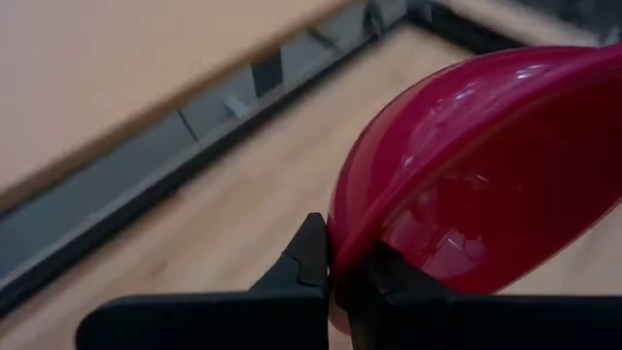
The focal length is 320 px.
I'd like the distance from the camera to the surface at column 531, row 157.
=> ~133 mm
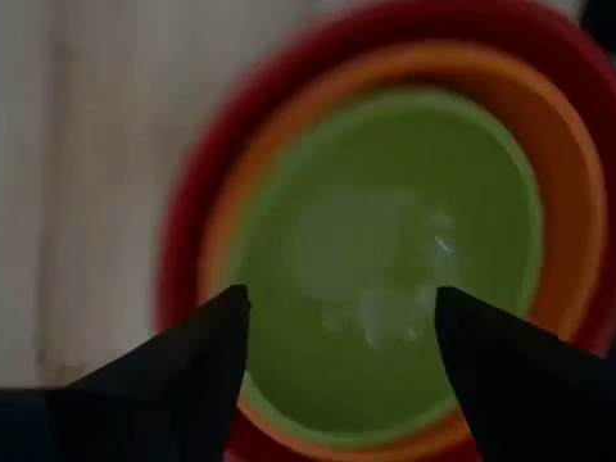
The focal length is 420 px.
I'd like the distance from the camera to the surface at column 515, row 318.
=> ~83 mm
